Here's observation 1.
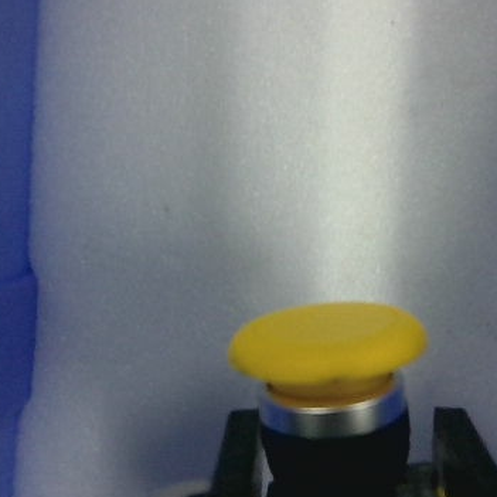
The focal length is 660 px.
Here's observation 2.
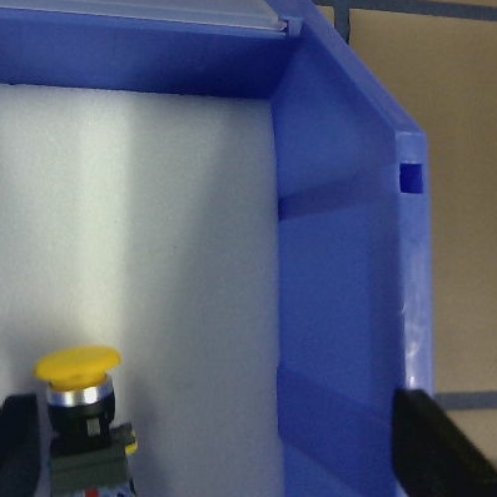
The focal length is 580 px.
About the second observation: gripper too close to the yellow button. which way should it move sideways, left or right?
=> Right
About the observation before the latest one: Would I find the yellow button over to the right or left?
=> Right
